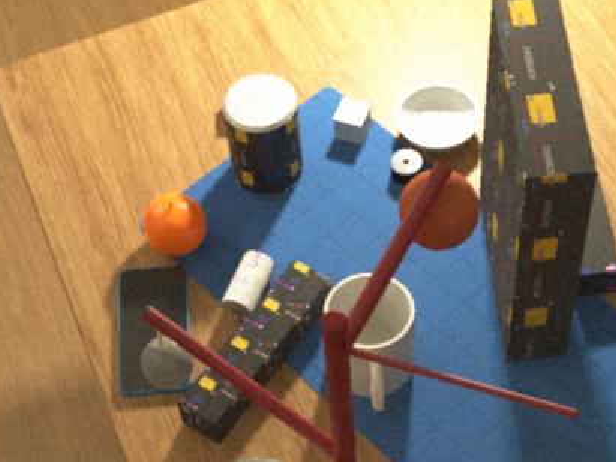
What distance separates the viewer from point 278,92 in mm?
1472

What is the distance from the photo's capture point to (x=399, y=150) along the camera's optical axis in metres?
1.535

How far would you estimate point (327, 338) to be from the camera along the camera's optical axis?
0.952 meters

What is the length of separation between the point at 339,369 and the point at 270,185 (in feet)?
1.829

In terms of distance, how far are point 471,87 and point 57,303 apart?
91.0cm

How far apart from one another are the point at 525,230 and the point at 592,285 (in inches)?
8.87

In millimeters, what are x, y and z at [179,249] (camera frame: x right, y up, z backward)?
(-128, -19, -1468)

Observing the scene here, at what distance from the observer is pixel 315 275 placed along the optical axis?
4.682 ft

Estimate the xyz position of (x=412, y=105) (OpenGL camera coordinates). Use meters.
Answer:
(0.111, 0.132, -1.577)

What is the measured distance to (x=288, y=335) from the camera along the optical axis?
54.90 inches

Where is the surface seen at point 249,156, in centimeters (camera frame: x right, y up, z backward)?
(-5.8, 7.4, -148.4)

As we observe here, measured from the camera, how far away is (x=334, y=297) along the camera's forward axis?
136.5cm

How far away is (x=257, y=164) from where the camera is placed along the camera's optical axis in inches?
58.69

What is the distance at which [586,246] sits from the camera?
56.30 inches

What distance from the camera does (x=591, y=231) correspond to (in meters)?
1.440
